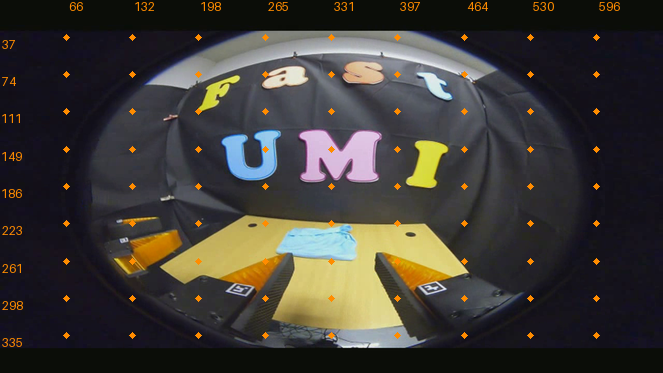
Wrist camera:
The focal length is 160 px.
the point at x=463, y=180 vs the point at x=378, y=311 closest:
the point at x=378, y=311
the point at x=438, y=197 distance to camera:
29.2 inches
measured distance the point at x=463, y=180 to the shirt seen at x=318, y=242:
36.0 inches
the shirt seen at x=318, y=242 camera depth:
28.5 inches
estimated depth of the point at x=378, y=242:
28.7 inches
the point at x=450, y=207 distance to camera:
28.9 inches
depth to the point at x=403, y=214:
32.6 inches
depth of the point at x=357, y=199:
31.7 inches
